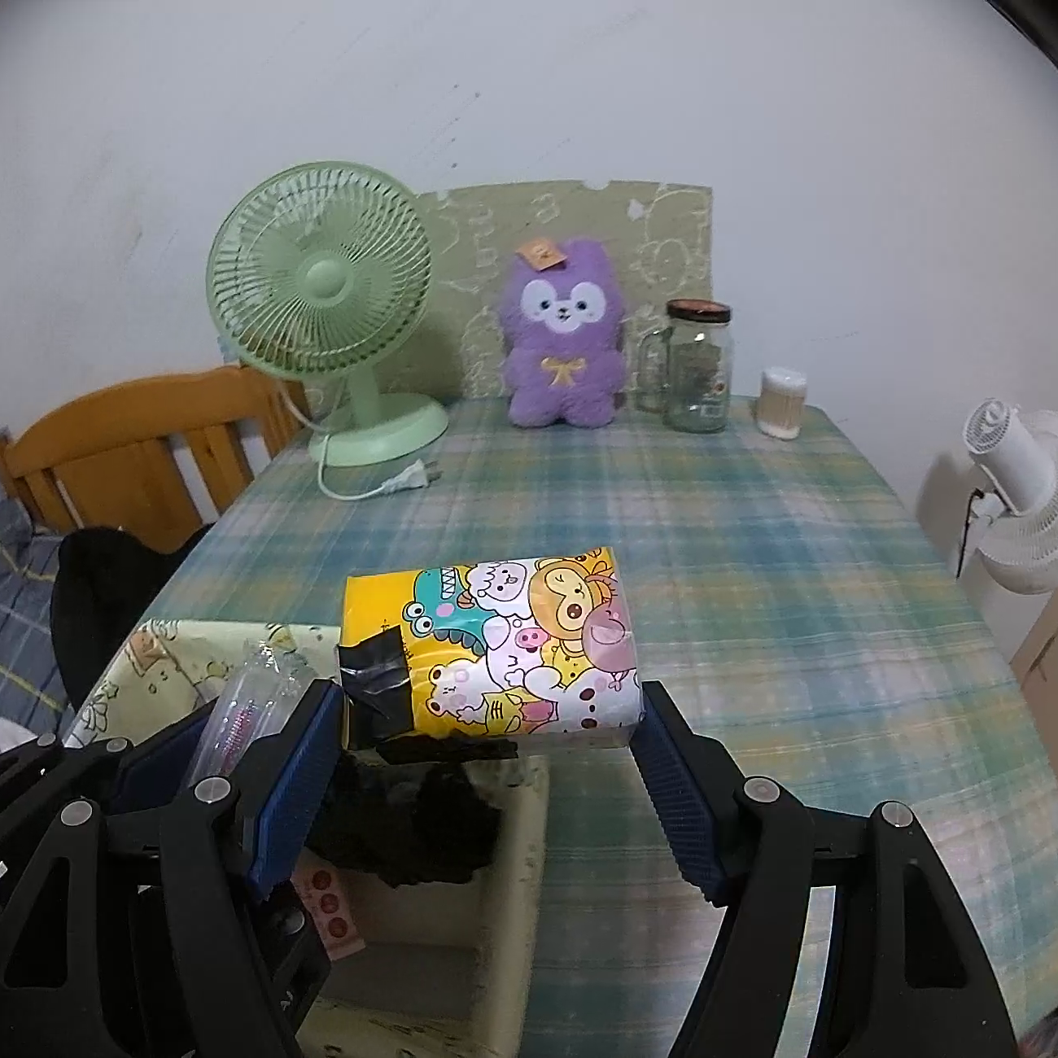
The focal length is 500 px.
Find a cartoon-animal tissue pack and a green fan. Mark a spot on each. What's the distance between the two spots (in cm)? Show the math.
Cartoon-animal tissue pack: pixel (520, 648), depth: about 11.8 cm
Green fan: pixel (321, 262), depth: about 35.7 cm
Offset in the image plane: about 31.3 cm
Depth offset = 35.7 - 11.8 = 23.9 cm
Total distance = sqrt(offset in the image plane^2 + depth offset^2) = sqrt(31.3^2 + 23.9^2) = 39.4 cm
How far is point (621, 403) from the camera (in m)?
0.58
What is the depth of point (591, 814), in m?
0.22
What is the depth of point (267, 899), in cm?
6.1
